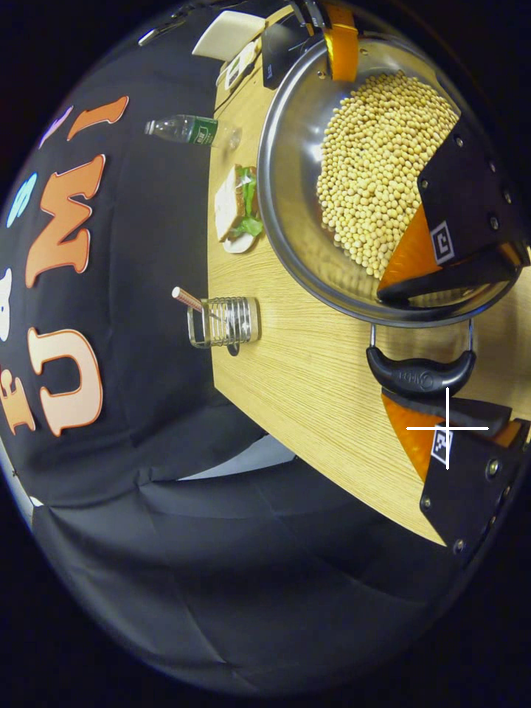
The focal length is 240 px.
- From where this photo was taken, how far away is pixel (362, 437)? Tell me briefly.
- It's roughly 21.0 cm from the lens.
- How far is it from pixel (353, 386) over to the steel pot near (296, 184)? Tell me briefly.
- Roughly 21.5 cm in a straight line.
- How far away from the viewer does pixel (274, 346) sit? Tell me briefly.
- That's 33.8 cm.
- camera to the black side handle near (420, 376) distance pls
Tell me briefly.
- The camera is 9.0 cm from the black side handle near (420, 376).
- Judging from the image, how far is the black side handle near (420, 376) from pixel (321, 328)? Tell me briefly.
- approx 16.4 cm
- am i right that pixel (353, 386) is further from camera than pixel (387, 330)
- Yes
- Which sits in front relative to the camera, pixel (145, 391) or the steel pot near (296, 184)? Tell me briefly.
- The steel pot near (296, 184), it seems.
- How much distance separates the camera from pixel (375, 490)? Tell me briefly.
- 19.3 cm or so.
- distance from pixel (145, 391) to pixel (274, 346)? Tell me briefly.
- Roughly 52.1 cm.
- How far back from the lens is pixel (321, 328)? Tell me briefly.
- Its depth is about 24.9 cm.
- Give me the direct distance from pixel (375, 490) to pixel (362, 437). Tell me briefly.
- It comes to 6.5 cm.
